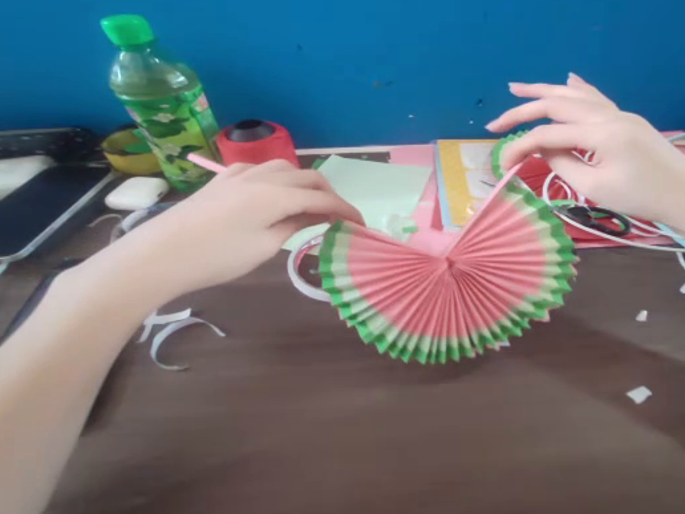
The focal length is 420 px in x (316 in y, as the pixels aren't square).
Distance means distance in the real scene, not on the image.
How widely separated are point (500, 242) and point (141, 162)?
0.367 metres

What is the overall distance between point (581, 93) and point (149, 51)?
31.9cm

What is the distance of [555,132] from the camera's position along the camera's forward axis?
209 millimetres

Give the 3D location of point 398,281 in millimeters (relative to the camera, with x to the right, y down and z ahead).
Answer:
(33, 19, 254)

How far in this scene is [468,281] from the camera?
0.249 meters

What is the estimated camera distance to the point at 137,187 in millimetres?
437

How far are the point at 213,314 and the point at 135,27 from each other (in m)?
0.287

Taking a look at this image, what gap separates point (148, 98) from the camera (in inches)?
13.13

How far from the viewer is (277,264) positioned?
0.360m

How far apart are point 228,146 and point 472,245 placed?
250 mm

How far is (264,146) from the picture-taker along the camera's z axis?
37.5 cm

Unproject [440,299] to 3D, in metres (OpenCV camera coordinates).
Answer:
(0.058, 0.032, 0.252)

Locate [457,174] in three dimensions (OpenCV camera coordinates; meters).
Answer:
(0.119, -0.112, 0.418)

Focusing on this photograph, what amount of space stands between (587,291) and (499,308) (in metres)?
0.117

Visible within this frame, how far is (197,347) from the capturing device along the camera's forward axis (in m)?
0.321

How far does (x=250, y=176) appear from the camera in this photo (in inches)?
9.04

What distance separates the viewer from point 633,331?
29.1 centimetres

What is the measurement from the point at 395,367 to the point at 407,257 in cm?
10.0
